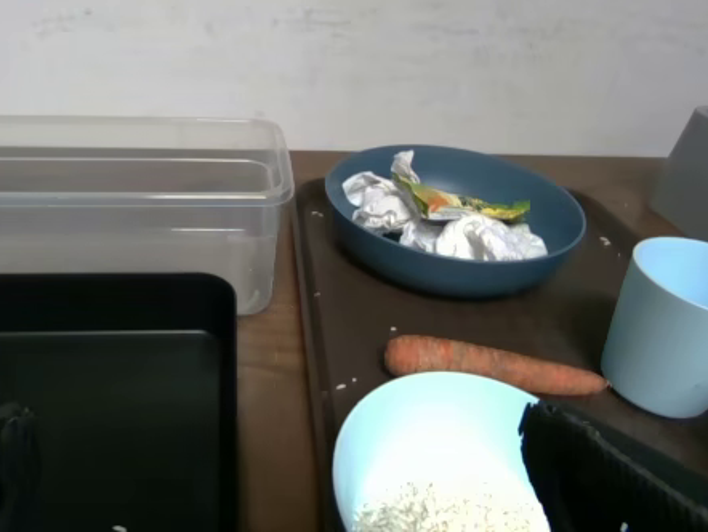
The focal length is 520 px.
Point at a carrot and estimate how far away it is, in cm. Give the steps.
Pixel: (418, 353)
Endpoints: (387, 352), (606, 381)
Size in the image = sqrt((606 - 387)^2 + (381 - 352)^2) = 221 px
True size ≈ 13.1 cm
Distance = focal length * true size / size in the image = 520 * 13.1 / 221 = 30.8 cm
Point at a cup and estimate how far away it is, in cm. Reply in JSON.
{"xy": [699, 321], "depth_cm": 25.4}
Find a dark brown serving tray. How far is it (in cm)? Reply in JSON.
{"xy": [547, 322], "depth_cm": 36.3}
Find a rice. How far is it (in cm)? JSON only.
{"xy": [482, 507], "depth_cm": 23.6}
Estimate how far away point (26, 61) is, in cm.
55.0
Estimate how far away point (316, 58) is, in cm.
56.2
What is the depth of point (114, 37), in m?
0.541
